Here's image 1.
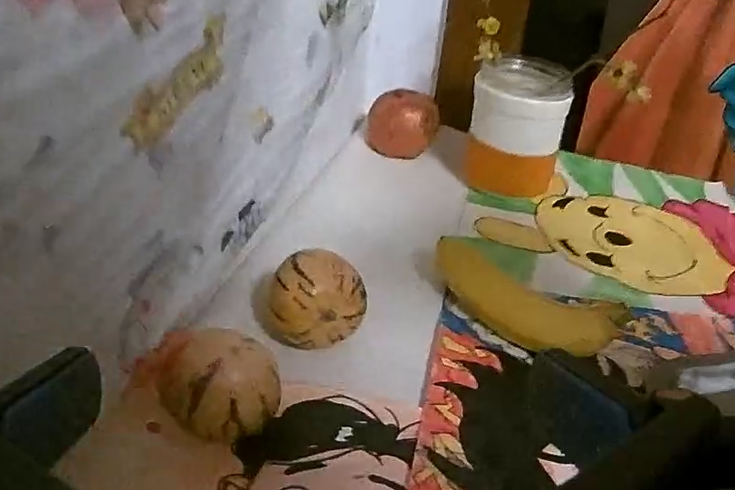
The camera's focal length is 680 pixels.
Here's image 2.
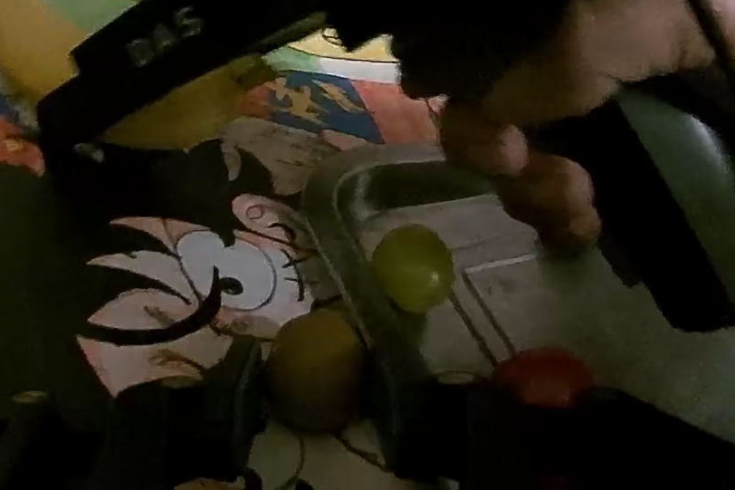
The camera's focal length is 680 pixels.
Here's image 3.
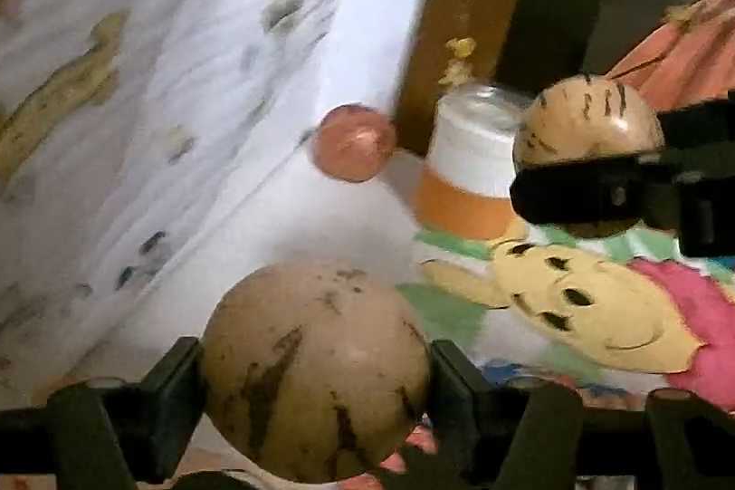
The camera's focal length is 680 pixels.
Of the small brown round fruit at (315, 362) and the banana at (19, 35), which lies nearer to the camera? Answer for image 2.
The small brown round fruit.
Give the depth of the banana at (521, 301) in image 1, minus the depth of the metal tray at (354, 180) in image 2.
13.8cm.
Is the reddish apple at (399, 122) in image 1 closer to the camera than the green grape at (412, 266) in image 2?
Nope.
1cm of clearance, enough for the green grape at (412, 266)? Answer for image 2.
Nope.
